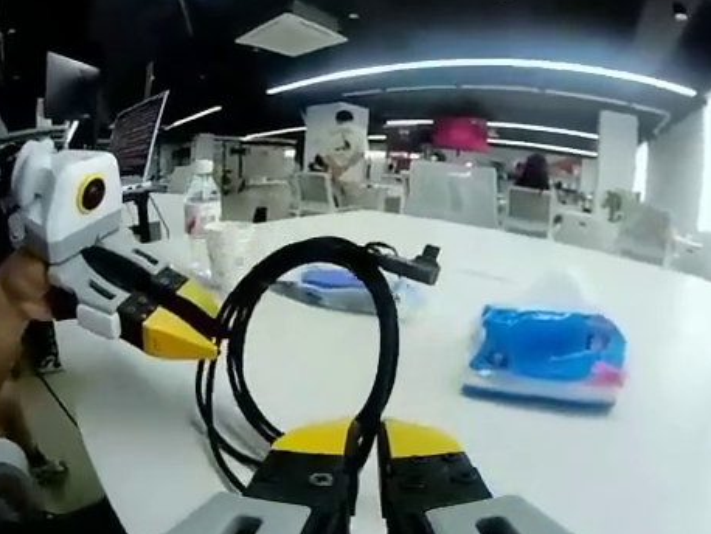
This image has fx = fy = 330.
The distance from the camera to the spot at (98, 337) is 27 cm.
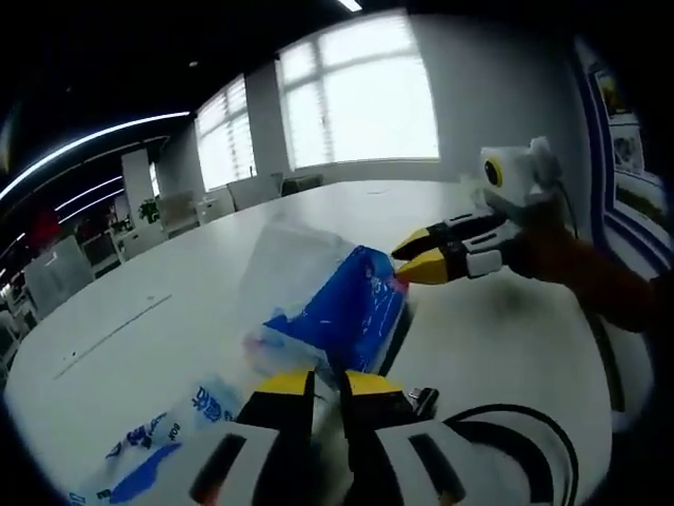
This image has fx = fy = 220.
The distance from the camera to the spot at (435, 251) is 17 cm.
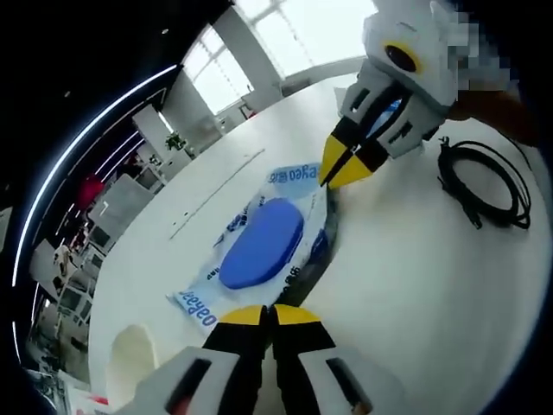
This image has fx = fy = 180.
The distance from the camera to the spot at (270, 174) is 25 cm.
